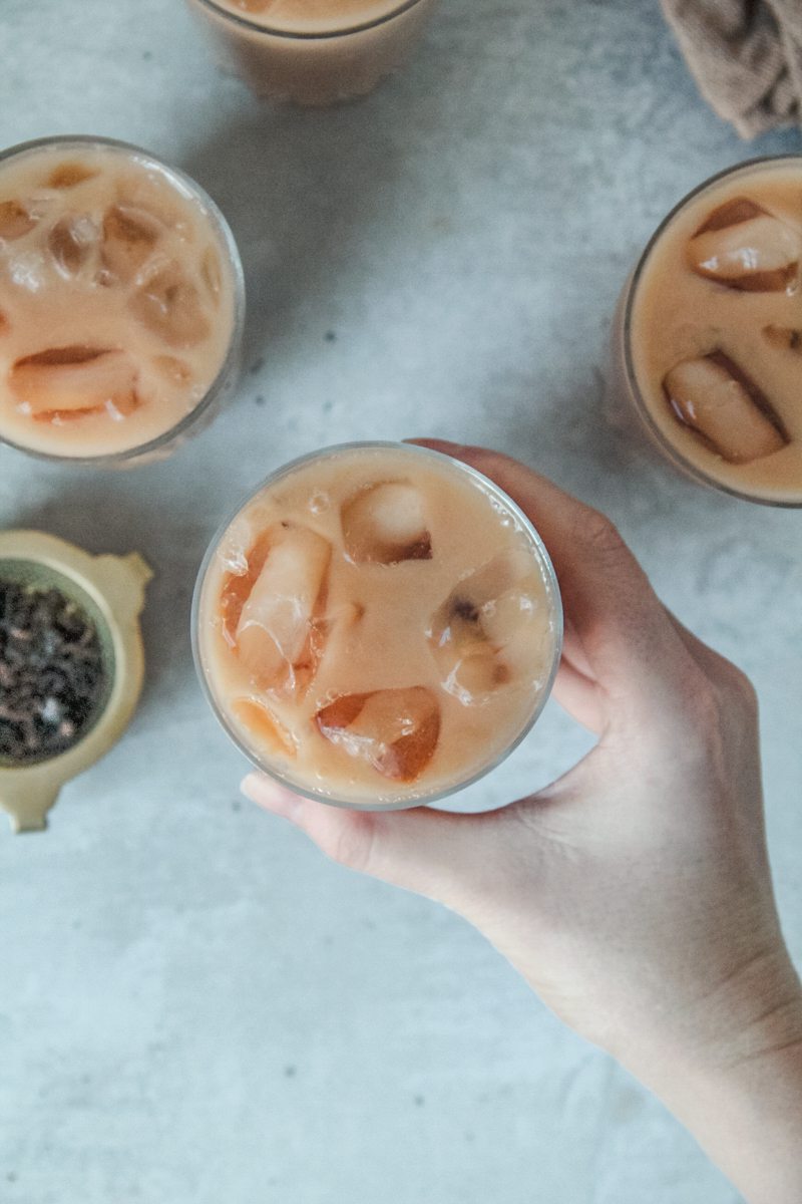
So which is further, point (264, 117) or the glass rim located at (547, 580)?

Point (264, 117), by depth.

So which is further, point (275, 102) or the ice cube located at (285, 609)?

Point (275, 102), by depth.

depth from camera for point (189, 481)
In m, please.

Maybe 0.461 m.

